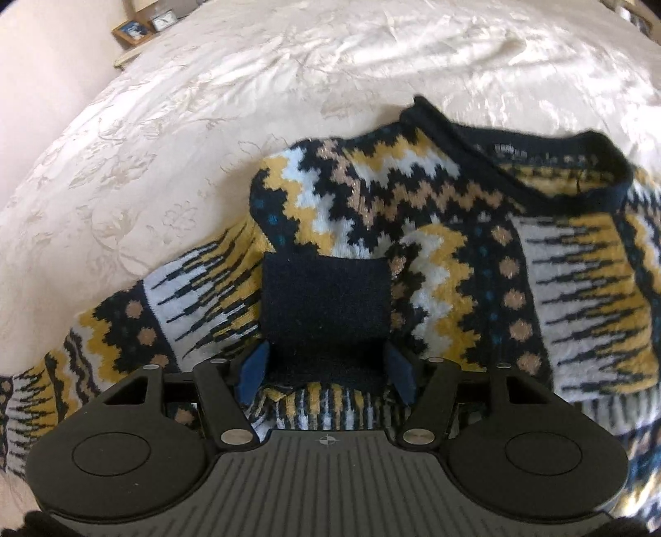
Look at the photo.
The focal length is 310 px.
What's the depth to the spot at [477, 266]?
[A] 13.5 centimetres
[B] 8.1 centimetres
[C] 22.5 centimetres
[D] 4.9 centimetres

A

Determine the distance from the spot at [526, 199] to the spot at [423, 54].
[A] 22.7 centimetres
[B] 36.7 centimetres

A

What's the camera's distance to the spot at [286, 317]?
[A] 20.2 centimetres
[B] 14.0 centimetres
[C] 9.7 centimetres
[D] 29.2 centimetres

B

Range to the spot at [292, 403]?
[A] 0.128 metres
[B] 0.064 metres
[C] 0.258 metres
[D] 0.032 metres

A

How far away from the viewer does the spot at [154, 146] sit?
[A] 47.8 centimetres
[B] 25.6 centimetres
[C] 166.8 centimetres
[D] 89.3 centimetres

B

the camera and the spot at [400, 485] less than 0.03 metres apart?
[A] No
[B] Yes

A

